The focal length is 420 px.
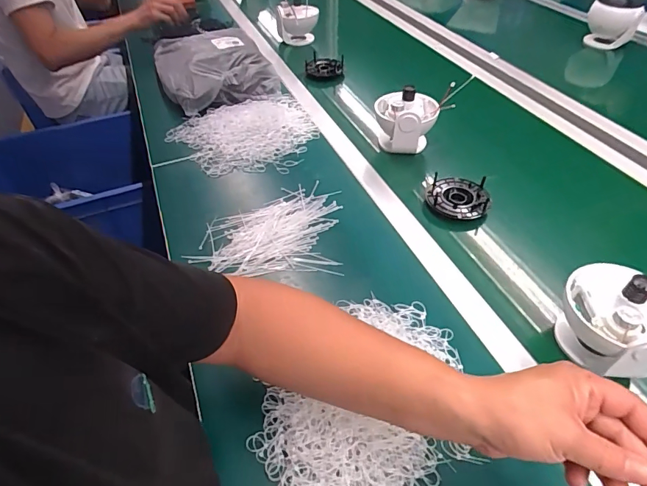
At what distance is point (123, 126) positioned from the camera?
4.108 ft

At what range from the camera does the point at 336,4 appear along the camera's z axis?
1458 mm

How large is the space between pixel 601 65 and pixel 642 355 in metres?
1.07

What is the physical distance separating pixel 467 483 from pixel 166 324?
1.226 ft

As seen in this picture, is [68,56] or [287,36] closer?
[68,56]

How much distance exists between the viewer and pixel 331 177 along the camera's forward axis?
0.74 metres

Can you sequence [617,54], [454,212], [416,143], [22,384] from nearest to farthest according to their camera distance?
[22,384], [454,212], [416,143], [617,54]

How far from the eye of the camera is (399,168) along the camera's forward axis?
2.763 feet

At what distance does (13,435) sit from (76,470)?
1.58 inches

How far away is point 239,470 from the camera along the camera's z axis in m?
0.42

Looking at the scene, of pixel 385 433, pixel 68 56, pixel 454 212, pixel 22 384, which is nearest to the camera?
pixel 22 384

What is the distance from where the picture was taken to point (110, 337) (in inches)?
10.30

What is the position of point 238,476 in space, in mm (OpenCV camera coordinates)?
(-85, 234, 415)

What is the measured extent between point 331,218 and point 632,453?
18.34 inches

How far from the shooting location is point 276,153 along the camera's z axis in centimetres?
79.3

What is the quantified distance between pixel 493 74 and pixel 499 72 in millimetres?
14

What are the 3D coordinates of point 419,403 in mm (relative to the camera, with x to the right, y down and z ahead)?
(76, 127, 331)

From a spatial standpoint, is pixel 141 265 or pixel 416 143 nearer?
pixel 141 265

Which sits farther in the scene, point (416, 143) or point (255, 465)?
point (416, 143)

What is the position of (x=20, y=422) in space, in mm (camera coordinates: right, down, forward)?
(-146, 87, 196)

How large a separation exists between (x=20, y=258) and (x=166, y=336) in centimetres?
12.8

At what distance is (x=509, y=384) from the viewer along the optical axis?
0.32m

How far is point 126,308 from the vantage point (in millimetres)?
276
